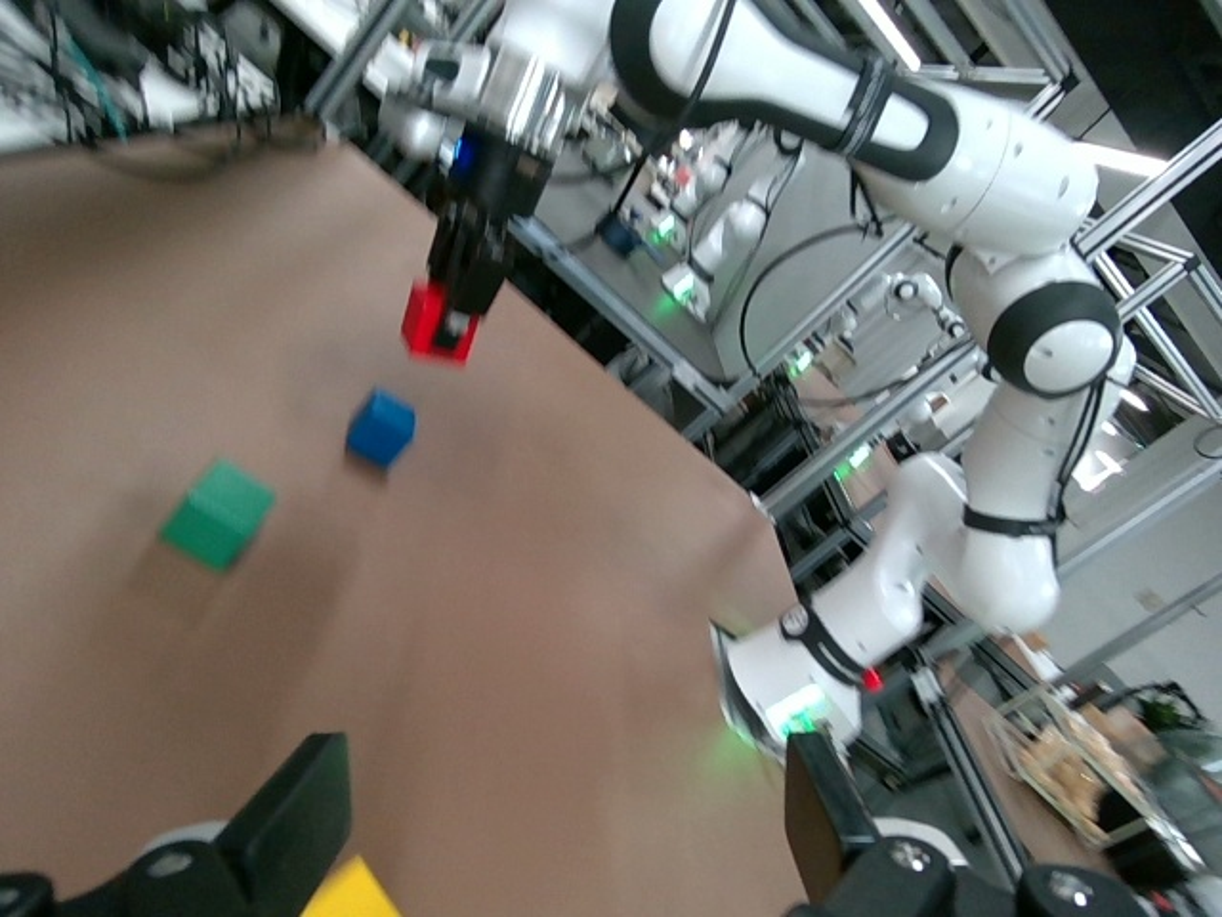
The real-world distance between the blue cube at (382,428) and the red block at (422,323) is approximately 167 mm.
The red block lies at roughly 609 mm from the camera.
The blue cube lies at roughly 735 mm from the camera.
